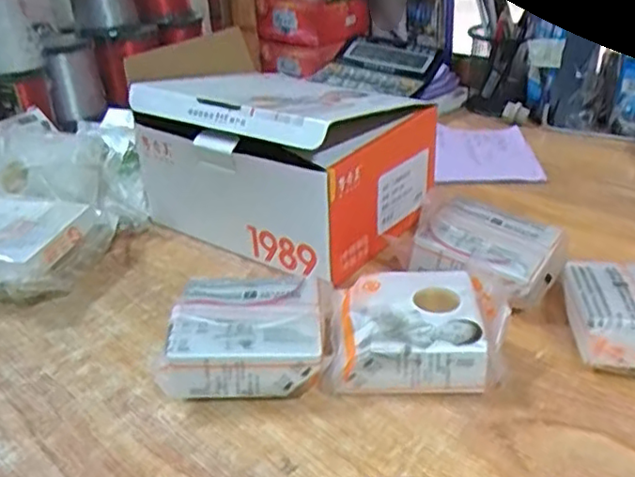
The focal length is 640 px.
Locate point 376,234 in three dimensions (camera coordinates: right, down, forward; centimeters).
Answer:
(4.6, -0.3, 50.8)

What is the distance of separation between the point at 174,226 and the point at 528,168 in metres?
0.35

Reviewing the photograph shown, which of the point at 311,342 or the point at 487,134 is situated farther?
the point at 487,134

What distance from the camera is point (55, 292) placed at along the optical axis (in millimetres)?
474

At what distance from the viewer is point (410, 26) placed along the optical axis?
900 millimetres

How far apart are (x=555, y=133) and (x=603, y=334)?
43.1cm

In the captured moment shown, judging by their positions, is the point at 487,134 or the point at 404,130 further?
the point at 487,134

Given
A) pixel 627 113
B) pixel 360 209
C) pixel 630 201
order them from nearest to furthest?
1. pixel 360 209
2. pixel 630 201
3. pixel 627 113

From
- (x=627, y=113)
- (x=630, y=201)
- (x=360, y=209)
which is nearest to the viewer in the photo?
(x=360, y=209)

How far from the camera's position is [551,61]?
0.72 m

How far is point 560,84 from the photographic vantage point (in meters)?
0.72

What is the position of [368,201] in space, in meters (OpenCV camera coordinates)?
(0.039, -0.028, 0.488)

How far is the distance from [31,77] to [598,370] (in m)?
0.70

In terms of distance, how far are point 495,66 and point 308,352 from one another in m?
0.55

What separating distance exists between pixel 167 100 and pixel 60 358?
0.24 meters

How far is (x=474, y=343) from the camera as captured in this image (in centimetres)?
36.2

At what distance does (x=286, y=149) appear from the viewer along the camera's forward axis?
0.44 meters

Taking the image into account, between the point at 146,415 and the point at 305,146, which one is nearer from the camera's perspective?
the point at 146,415

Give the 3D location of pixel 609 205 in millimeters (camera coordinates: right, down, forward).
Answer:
(264, -30, 581)

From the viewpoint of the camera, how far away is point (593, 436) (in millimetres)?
346

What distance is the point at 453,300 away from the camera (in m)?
0.39

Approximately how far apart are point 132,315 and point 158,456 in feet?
0.46

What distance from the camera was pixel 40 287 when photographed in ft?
1.51
